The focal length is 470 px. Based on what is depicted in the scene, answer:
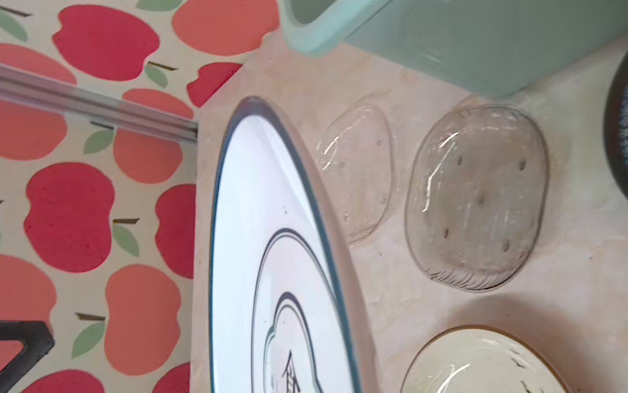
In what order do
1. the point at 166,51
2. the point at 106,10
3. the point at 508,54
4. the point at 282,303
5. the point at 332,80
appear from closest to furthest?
the point at 282,303
the point at 508,54
the point at 332,80
the point at 106,10
the point at 166,51

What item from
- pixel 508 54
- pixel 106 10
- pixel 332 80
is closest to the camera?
pixel 508 54

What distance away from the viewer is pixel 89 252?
0.899 meters

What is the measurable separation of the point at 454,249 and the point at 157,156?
2.501 feet

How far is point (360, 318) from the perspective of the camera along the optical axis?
0.082 meters

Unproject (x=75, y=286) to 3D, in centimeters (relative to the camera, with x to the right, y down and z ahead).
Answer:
(-39.8, 15.0, 87.1)

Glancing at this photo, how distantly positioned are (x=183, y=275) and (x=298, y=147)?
0.921m

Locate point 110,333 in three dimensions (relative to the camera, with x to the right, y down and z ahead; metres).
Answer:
(-0.349, 0.231, 0.875)

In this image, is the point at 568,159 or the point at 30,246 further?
the point at 30,246

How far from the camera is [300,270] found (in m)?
0.144

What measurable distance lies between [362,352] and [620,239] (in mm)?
287

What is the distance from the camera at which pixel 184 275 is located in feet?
3.215

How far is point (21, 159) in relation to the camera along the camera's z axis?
88.6cm

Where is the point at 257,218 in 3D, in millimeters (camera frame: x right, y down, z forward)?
(-18, 8, 173)

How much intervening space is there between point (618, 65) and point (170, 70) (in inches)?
29.30

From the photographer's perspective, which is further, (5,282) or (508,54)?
(5,282)

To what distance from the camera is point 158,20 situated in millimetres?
776

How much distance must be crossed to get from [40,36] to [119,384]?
539 mm

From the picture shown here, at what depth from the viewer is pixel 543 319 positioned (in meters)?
0.324

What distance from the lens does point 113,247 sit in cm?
92.4

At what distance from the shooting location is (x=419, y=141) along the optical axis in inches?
18.35

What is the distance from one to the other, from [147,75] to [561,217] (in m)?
0.770
